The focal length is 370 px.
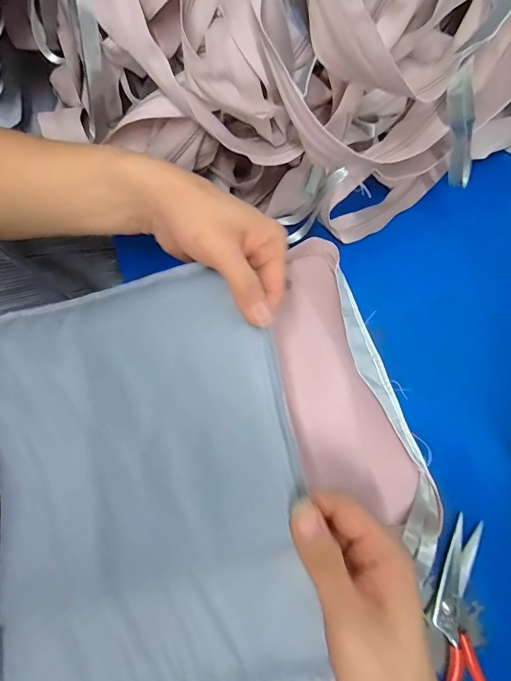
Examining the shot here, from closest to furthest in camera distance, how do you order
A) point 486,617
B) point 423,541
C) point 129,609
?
point 129,609 < point 423,541 < point 486,617

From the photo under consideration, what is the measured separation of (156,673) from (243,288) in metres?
0.263

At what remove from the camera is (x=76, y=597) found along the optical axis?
0.798 feet

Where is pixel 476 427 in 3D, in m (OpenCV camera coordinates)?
(0.300, 0.118, 0.507)

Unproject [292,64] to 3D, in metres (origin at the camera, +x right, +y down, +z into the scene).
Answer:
(0.028, -0.211, 0.284)

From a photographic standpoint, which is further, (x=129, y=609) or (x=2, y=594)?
(x=129, y=609)

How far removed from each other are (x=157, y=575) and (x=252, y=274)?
8.60 inches

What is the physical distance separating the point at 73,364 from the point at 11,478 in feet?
0.280

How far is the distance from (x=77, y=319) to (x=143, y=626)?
223mm

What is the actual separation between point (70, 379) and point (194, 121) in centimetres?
22.3

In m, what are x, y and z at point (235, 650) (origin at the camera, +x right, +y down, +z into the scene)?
(-0.013, 0.208, 0.250)

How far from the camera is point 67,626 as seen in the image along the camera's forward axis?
238 millimetres

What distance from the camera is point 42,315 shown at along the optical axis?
296mm

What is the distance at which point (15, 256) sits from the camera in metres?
0.558

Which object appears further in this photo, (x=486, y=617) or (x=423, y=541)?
(x=486, y=617)

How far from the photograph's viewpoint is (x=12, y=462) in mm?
254

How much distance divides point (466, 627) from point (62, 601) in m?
0.324

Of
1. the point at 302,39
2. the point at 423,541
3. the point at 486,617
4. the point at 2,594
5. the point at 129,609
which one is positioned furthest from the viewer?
the point at 486,617

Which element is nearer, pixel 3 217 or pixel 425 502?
pixel 3 217

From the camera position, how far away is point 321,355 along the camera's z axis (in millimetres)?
414

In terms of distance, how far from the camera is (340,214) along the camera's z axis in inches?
16.89

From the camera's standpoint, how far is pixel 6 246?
0.536 metres

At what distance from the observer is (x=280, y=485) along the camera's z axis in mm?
260
